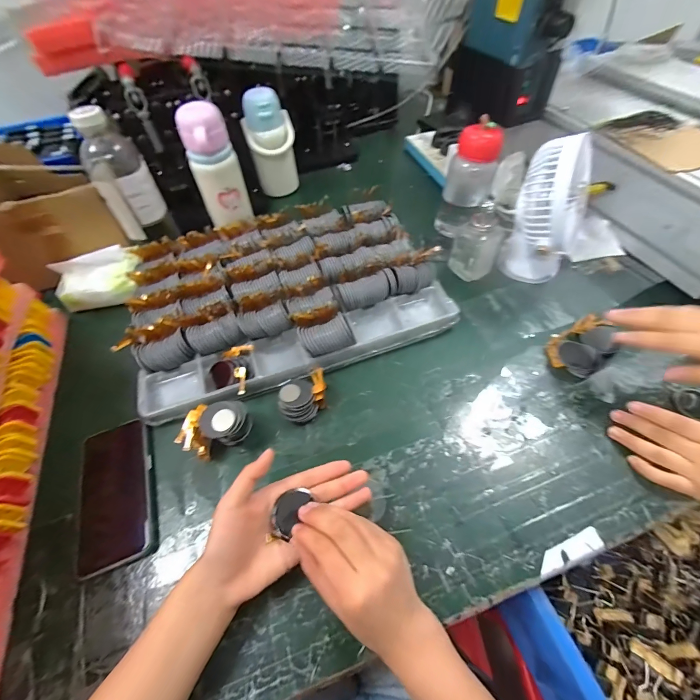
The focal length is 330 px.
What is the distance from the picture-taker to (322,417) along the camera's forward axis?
1.401ft

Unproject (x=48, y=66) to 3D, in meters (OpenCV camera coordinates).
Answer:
(-0.492, -0.462, 0.544)

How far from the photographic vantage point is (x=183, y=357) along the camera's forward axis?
456 millimetres

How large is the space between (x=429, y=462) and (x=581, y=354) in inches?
10.28

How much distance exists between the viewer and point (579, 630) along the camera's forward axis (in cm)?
39.1

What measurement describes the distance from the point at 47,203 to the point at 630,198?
2.986ft

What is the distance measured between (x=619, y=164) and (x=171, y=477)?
76.3cm

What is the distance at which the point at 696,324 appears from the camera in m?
0.344

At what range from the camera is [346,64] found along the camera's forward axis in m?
0.476

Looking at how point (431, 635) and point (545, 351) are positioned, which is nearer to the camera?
point (431, 635)

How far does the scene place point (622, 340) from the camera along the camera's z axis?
0.369 meters

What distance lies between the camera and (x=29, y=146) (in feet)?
2.460

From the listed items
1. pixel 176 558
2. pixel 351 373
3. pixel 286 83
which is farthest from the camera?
pixel 286 83

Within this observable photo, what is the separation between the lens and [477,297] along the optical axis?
569mm

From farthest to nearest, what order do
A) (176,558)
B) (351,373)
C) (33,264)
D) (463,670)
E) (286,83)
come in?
(286,83), (33,264), (351,373), (176,558), (463,670)

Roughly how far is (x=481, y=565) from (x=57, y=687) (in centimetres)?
39.7

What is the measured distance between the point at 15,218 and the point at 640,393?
2.939 ft

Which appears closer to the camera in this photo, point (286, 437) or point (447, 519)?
point (447, 519)

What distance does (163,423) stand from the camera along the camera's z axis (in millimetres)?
433

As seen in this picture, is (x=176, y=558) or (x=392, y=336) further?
(x=392, y=336)

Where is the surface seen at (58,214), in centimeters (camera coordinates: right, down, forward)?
(-49.8, -23.2, 57.1)

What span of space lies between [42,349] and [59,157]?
499 millimetres

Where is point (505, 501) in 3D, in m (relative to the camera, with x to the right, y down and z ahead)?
(0.168, 0.164, 0.361)
